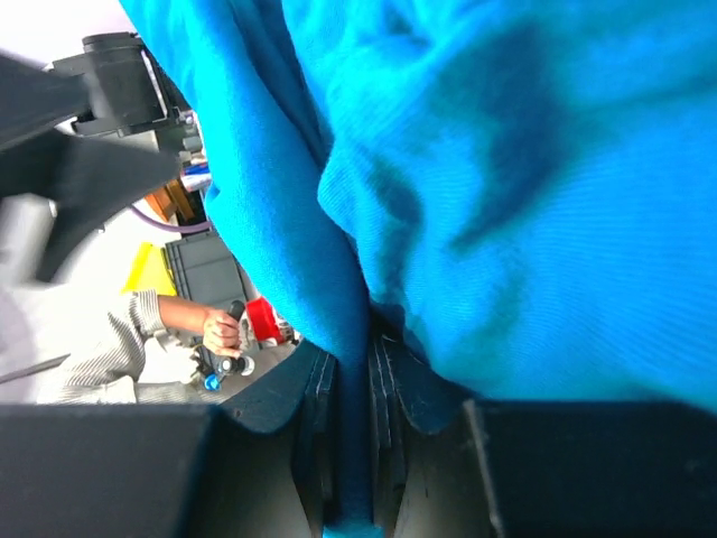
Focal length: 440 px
Using depth, how far is pixel (x=318, y=61) from pixel (x=184, y=251), in centimeters? Leave out the unit.

253.7

Pixel (x=520, y=193) — depth, in centimeters? Leave out the unit.

8.0

Depth to pixel (x=601, y=281), please. [centimeters] Leave out the unit.

7.1

please estimate depth for pixel (x=520, y=286)
[centimeters] Leave out the unit.

8.4

